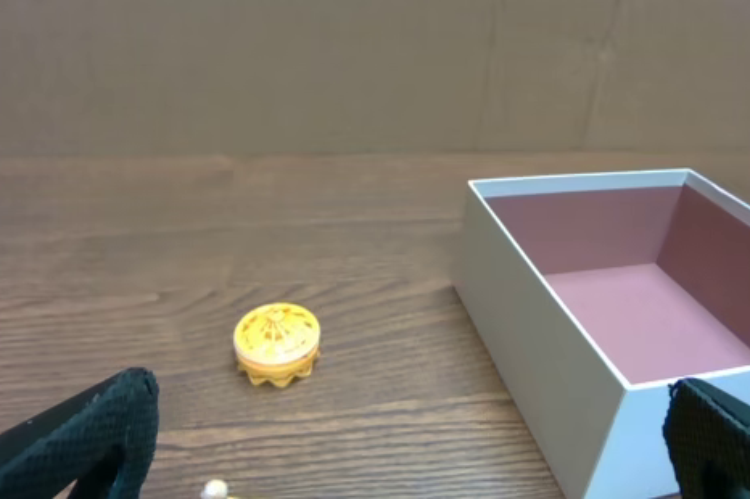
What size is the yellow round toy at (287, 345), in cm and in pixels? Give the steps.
Real size ≈ 4.9 cm
Edge pixels: (234, 345), (317, 345)
Size in pixels = 317 - 234 = 83 px
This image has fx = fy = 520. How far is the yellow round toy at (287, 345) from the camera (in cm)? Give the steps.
Distance from the camera = focal length × real size / size in pixels = 520 × 4.9 / 83 = 30.7 cm
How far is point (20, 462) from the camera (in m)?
0.062
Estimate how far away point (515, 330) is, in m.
0.306
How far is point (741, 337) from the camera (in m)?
0.377
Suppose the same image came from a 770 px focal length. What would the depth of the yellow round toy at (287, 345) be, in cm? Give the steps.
Distance from the camera = focal length × real size / size in pixels = 770 × 4.9 / 83 = 45.5 cm
